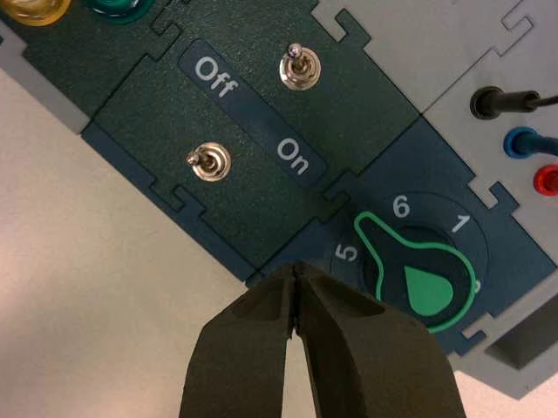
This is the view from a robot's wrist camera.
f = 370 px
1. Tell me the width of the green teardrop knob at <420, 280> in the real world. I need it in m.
0.020 meters
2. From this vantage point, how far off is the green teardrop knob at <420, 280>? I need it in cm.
15.2 centimeters
